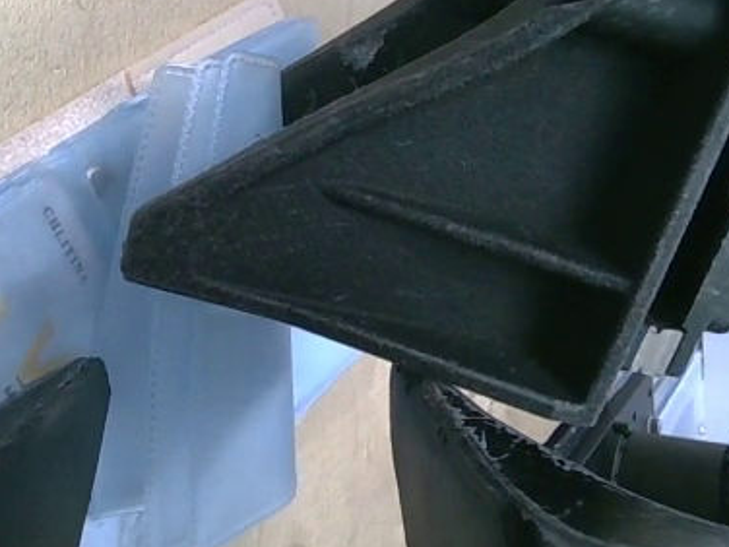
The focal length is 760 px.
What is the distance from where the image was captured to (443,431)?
0.10 metres

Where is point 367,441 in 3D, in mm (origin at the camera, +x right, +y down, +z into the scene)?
(0, 55, 252)

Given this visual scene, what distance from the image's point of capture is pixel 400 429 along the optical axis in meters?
0.14

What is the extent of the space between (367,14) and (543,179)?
14.4 cm

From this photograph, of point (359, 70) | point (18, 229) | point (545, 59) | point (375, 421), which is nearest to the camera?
point (545, 59)

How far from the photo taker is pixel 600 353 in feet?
0.40

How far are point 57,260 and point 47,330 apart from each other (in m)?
0.01

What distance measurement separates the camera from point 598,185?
0.12m

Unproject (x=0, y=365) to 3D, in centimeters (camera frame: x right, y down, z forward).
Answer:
(-6.9, 1.8, 13.7)

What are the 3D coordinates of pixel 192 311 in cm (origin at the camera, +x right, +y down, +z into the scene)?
(-3.4, 0.7, 14.5)

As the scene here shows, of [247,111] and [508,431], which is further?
[247,111]

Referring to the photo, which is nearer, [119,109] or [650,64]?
[650,64]

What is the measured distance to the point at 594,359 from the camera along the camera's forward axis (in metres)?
0.12

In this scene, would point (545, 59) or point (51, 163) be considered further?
point (51, 163)

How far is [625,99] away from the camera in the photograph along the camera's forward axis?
0.12 meters

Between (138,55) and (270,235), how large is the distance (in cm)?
7.1

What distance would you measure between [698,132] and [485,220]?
0.03 m

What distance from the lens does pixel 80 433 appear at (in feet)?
0.41

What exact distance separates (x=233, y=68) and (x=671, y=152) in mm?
78

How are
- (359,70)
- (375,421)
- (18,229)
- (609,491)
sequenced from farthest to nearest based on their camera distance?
(375,421), (359,70), (18,229), (609,491)

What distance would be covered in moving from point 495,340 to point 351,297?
2.5 centimetres

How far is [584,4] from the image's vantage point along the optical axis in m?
0.10

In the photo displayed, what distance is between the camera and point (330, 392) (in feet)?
0.76
